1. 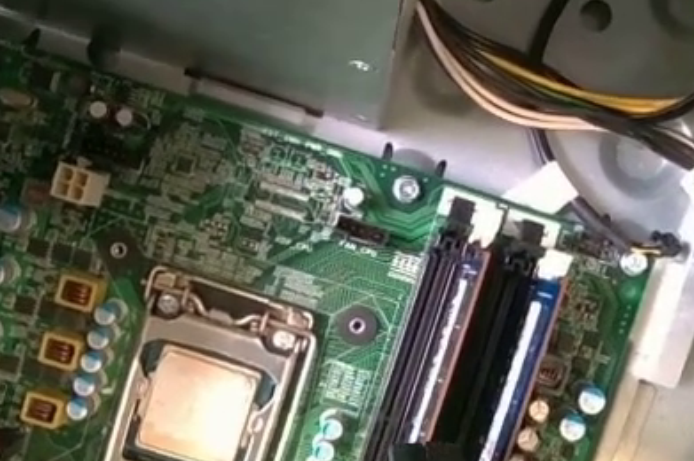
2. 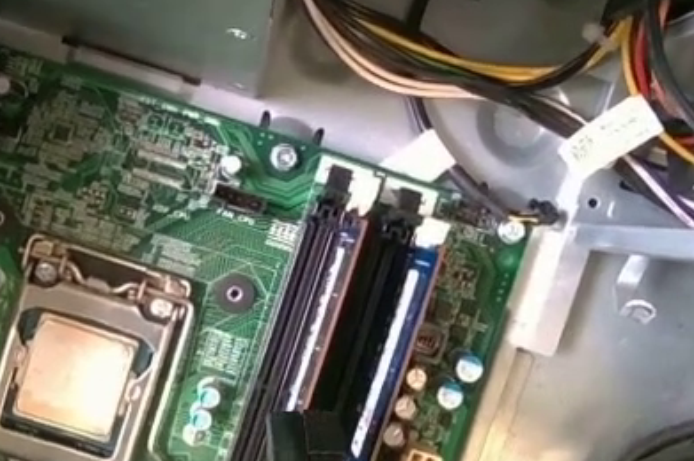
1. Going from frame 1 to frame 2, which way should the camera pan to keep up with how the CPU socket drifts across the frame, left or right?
Left
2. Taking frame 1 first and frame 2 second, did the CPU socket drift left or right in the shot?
Left
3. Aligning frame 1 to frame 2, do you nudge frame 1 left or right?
Left
